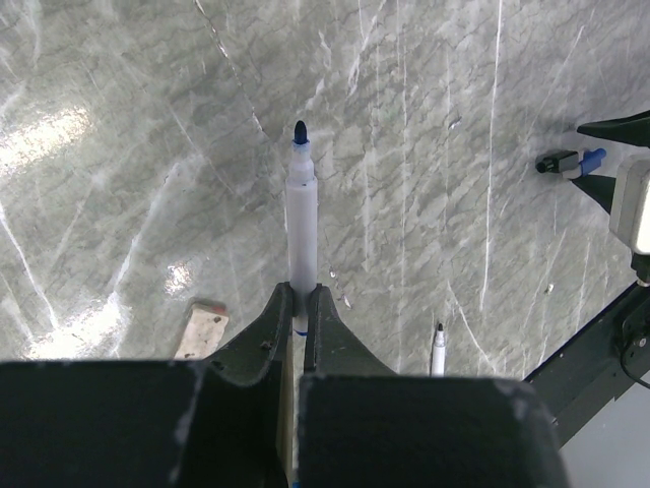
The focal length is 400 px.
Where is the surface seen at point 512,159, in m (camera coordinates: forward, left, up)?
(0.295, -0.141, 0.065)

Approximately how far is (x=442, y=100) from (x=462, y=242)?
0.103 m

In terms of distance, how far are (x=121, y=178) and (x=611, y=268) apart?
0.432m

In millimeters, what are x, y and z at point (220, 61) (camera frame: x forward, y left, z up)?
(197, 51, 92)

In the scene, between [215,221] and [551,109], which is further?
[551,109]

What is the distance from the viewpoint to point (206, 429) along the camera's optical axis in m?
0.040

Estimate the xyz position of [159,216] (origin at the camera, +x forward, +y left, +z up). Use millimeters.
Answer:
(203, 84, 16)

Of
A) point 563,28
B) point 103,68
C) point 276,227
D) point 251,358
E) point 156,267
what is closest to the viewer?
point 251,358

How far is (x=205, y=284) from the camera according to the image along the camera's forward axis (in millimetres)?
222

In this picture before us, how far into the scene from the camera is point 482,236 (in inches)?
11.87

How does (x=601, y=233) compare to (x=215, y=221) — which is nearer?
(x=215, y=221)

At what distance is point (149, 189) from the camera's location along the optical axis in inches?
7.79

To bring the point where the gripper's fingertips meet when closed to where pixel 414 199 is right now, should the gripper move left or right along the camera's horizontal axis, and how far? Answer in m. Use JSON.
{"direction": "right", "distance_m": 0.067}

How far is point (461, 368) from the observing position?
1.080ft

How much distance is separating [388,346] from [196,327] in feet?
0.461

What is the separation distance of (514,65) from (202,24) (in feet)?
0.688

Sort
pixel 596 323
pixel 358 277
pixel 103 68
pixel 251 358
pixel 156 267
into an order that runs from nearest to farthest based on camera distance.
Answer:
pixel 251 358 < pixel 103 68 < pixel 156 267 < pixel 358 277 < pixel 596 323

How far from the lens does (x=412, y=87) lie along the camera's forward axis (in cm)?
24.5

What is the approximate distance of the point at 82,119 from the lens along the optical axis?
179mm

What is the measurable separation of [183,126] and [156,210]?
44 millimetres

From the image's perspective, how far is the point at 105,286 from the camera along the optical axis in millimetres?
200

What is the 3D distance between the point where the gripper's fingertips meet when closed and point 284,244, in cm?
9.0

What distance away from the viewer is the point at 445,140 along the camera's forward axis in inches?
10.44

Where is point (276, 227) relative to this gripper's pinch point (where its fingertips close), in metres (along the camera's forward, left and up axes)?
(0.082, 0.021, 0.029)

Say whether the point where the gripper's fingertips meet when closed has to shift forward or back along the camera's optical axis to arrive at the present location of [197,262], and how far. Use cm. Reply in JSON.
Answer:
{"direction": "forward", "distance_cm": 6.7}

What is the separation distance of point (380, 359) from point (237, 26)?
22.9 cm

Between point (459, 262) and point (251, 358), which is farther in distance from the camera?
point (459, 262)
